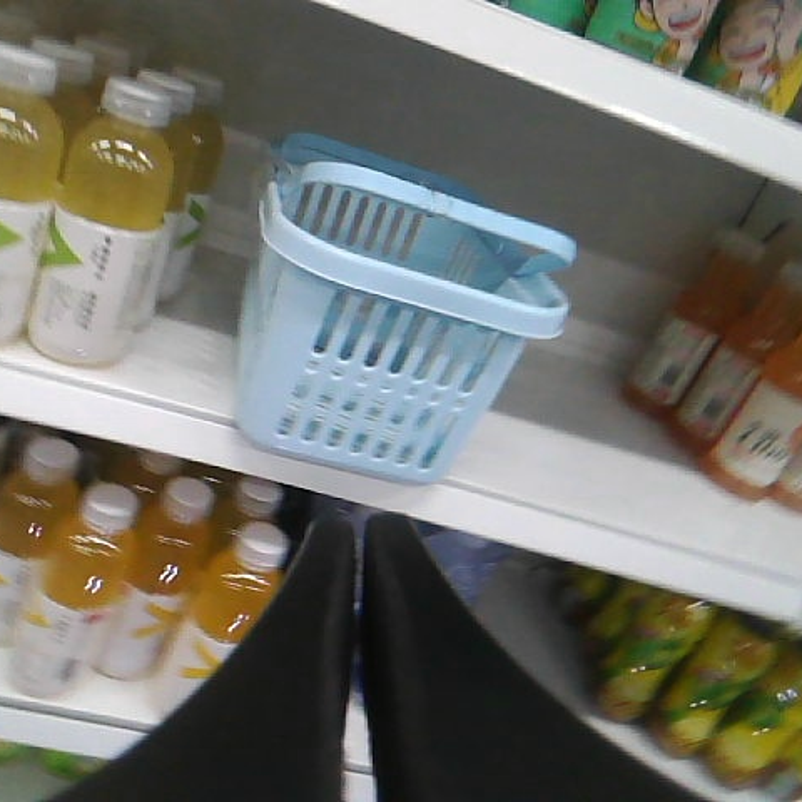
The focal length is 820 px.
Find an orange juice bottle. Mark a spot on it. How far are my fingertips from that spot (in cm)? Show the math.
Where the fingertips would meet: pixel (360, 574), depth ~ 12.0 cm
Orange juice bottle: pixel (171, 530), depth ~ 65.6 cm
Forward = object depth - fingertip depth = 65.6 - 12.0 = 53.6 cm
Right of the fingertips ~ -14.9 cm
Down from the fingertips ~ 9.8 cm
Total distance = sqrt(forward**2 + right**2 + down**2) = sqrt(53.6**2 + (-14.9)**2 + 9.8**2) = 56.5 cm
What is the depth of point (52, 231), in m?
0.51
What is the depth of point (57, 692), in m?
0.66
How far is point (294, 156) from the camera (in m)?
0.62
